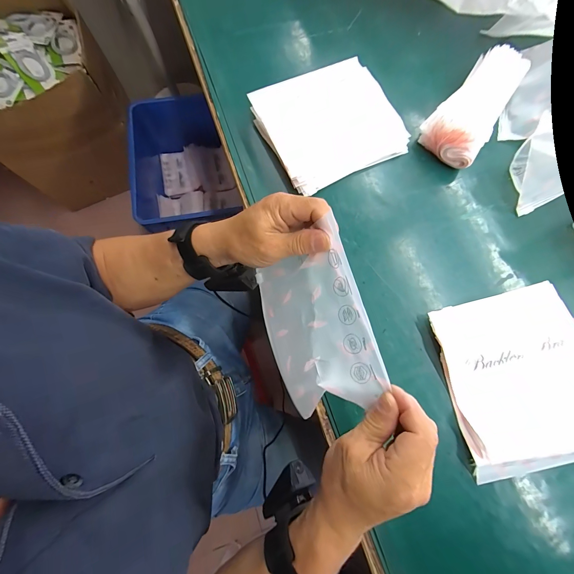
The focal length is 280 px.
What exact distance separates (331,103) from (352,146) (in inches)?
2.97

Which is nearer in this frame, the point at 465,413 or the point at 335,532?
the point at 335,532

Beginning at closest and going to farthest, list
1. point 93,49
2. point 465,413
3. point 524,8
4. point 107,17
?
1. point 465,413
2. point 524,8
3. point 93,49
4. point 107,17

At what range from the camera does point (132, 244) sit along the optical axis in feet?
1.10

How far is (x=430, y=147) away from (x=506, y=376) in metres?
0.34

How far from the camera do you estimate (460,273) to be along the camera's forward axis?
15.76 inches

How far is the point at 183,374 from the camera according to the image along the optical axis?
324mm

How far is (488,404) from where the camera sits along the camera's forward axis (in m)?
0.35

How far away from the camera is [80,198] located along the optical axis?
1.20m

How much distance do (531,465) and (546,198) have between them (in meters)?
0.36

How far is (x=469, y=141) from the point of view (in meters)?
0.40

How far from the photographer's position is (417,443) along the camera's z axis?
21.1cm

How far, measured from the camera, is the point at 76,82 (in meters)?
0.78

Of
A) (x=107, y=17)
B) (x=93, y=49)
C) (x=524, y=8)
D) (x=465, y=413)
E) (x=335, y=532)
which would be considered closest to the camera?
(x=335, y=532)

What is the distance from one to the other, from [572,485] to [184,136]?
1396 mm

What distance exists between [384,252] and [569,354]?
266 mm

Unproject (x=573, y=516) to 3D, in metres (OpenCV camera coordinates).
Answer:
(0.335, 0.269, 0.333)

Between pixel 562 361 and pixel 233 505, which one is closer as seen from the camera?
pixel 562 361

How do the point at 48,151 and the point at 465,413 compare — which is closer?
the point at 465,413

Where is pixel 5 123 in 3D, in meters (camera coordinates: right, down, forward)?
(-0.788, -0.457, 0.796)

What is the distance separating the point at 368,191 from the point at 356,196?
0.02m

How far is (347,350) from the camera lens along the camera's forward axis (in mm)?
270

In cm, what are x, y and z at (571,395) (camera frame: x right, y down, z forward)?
(35.5, 13.6, 35.4)
